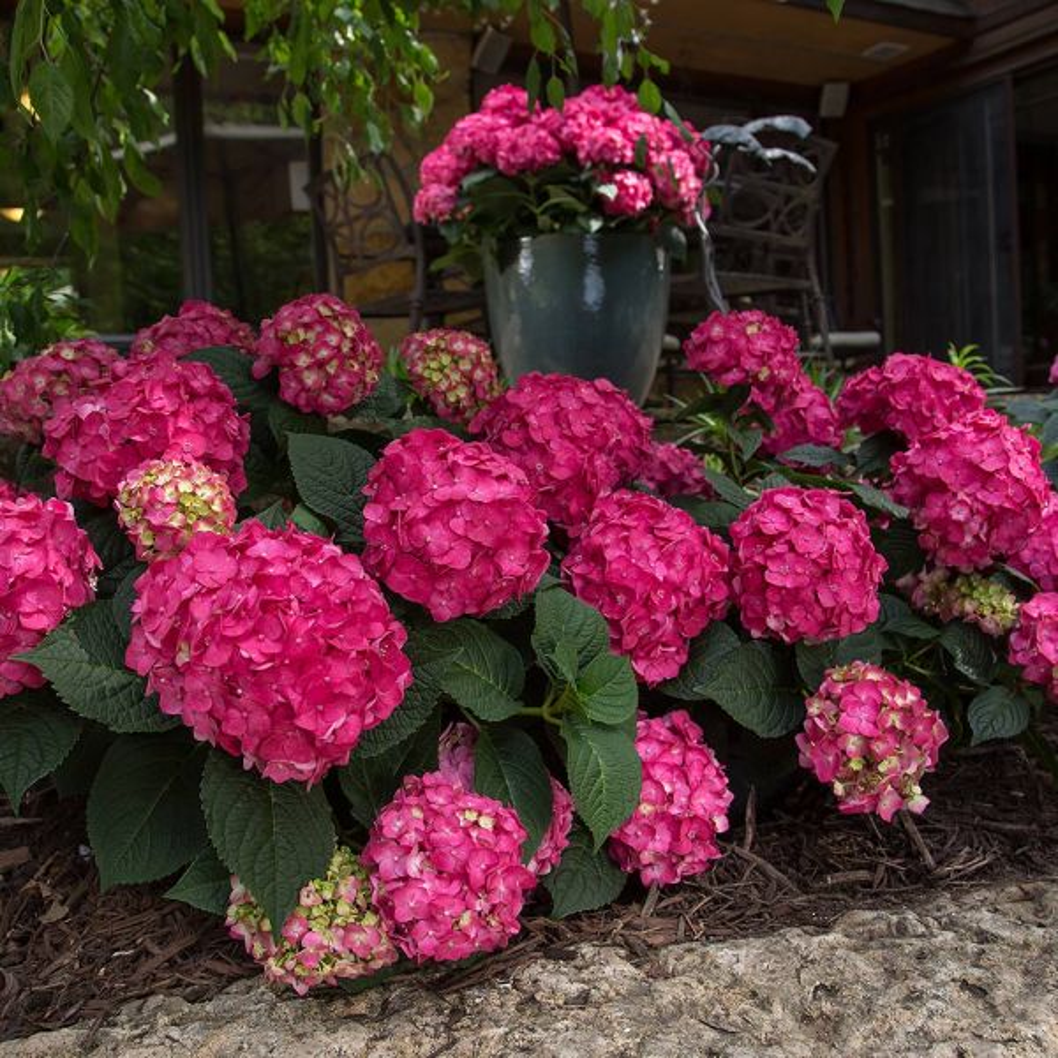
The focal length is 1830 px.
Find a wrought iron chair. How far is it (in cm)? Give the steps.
Position in the image: (764, 242)
Edges: (745, 300), (797, 140)
Size in pixels = √((797 − 745)² + (300 − 140)²) = 168 px
Actual size ≈ 45.3 cm
Distance = focal length × actual size ÷ size in pixels = 1830 × 45.3 ÷ 168 = 493.4 cm
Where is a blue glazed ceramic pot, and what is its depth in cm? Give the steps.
Position in the image: (581, 305)
Edges: (485, 291), (665, 318)
Size in pixels = √((665 − 485)² + (318 − 291)²) = 182 px
Actual size ≈ 36.5 cm
Distance = focal length × actual size ÷ size in pixels = 1830 × 36.5 ÷ 182 = 367.0 cm
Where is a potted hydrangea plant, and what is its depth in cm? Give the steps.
Position in the image: (570, 226)
Edges: (521, 89), (637, 399)
Size in pixels = √((637 − 521)² + (399 − 89)²) = 331 px
Actual size ≈ 65.8 cm
Distance = focal length × actual size ÷ size in pixels = 1830 × 65.8 ÷ 331 = 363.8 cm
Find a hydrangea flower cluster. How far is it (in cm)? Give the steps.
Position in the image: (570, 141)
Edges: (432, 152), (707, 156)
Size in pixels = √((707 − 432)² + (156 − 152)²) = 275 px
Actual size ≈ 53.5 cm
Distance = focal length × actual size ÷ size in pixels = 1830 × 53.5 ÷ 275 = 356.0 cm
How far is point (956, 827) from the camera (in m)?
2.248
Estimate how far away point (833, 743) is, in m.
2.118
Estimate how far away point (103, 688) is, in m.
1.985
